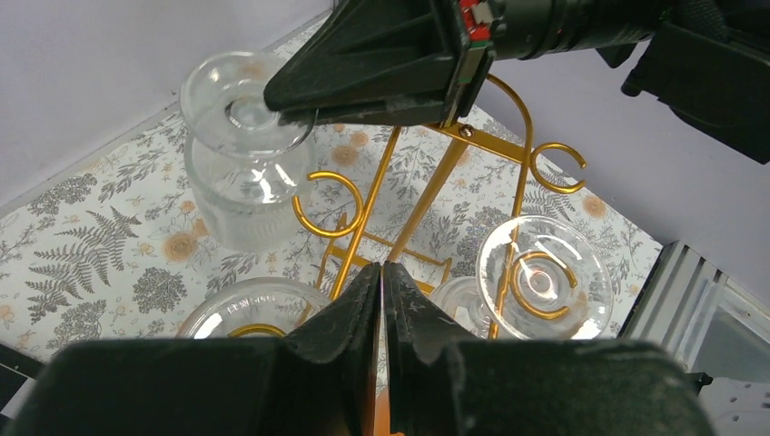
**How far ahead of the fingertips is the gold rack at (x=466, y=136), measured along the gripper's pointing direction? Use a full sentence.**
The forward offset of the gold rack at (x=466, y=136) from the gripper's fingertips along the approach axis is 3.8 inches.

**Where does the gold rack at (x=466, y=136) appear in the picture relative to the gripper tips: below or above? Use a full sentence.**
The gold rack at (x=466, y=136) appears above the gripper tips in the picture.

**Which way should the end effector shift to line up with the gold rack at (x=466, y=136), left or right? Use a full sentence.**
The gold rack at (x=466, y=136) is positioned to the gripper's right.

